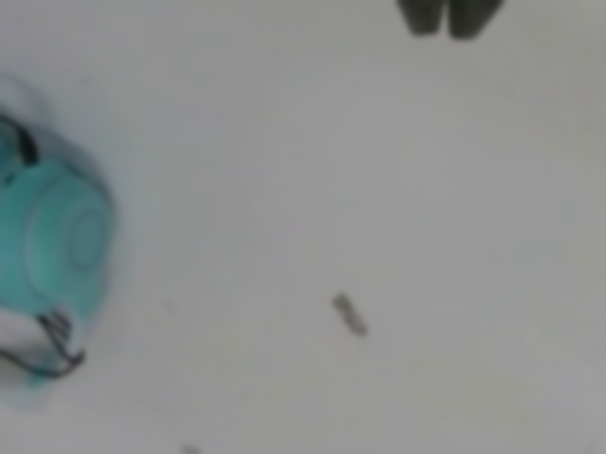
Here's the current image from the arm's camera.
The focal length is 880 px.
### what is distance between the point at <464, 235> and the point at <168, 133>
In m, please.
0.176

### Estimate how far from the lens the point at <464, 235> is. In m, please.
0.492

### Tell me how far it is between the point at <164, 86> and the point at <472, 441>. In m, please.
0.292

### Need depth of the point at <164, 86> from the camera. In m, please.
0.489

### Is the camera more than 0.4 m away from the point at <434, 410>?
Yes.

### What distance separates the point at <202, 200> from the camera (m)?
0.521

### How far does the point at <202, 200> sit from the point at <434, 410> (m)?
0.196

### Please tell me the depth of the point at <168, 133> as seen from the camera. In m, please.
0.504

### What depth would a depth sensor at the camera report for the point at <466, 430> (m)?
0.562

